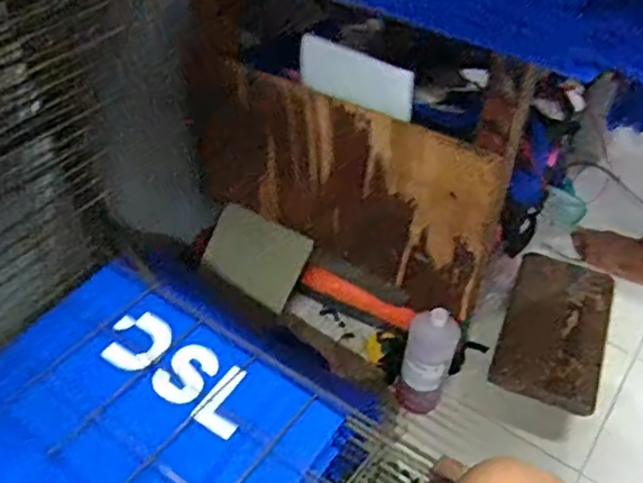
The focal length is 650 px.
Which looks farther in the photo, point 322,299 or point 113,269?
point 322,299

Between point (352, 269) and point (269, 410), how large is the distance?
0.458 meters

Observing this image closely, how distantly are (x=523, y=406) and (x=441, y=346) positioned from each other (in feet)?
0.678

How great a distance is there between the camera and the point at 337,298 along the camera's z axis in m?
1.315

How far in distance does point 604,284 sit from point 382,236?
1.552 ft

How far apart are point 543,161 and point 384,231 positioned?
346mm

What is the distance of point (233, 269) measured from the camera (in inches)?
50.83

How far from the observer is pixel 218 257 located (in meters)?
1.292

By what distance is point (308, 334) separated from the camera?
127.3cm

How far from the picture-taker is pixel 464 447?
113.0cm

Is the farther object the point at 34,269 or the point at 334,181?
the point at 334,181

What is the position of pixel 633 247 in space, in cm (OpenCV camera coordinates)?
(69.8, 1.4, 144.8)

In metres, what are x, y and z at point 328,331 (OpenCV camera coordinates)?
(0.014, 0.184, 1.317)

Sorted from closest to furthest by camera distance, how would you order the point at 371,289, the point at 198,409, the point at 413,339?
the point at 198,409
the point at 413,339
the point at 371,289

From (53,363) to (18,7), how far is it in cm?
47.6

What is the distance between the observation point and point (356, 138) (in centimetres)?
104.7

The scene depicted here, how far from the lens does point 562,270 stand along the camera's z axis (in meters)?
1.284

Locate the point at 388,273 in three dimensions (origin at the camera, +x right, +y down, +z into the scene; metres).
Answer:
(0.123, 0.058, 1.185)

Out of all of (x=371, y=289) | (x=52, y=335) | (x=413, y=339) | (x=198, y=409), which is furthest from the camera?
(x=371, y=289)

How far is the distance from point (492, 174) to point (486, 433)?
48.0 centimetres

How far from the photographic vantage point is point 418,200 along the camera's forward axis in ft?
3.404

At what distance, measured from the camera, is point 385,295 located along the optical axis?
1.222 metres

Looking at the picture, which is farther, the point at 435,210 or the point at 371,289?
the point at 371,289
